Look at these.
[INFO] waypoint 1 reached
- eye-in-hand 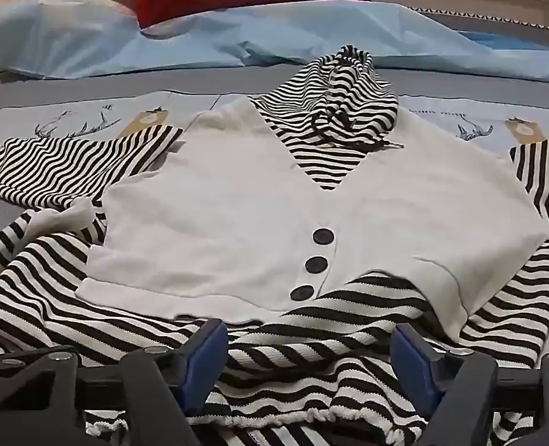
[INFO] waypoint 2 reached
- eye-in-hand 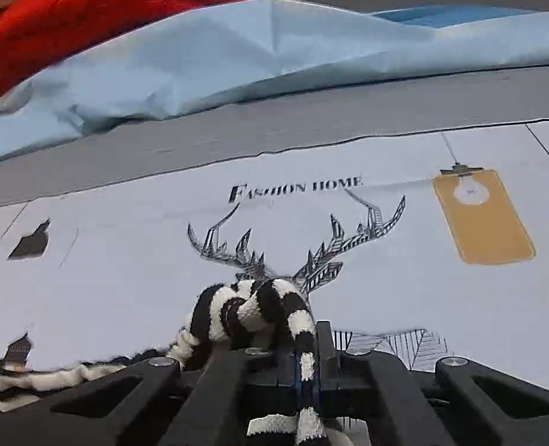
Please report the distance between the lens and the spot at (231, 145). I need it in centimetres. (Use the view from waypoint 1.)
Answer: 60.7
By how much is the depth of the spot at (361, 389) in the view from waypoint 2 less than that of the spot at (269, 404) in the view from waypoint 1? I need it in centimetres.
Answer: 18.6
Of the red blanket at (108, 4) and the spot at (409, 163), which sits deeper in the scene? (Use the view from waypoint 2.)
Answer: red blanket at (108, 4)
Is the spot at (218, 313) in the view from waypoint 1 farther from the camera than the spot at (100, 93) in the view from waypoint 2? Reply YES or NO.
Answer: NO
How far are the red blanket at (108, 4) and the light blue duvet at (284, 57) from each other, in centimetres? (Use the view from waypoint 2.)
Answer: 32.6
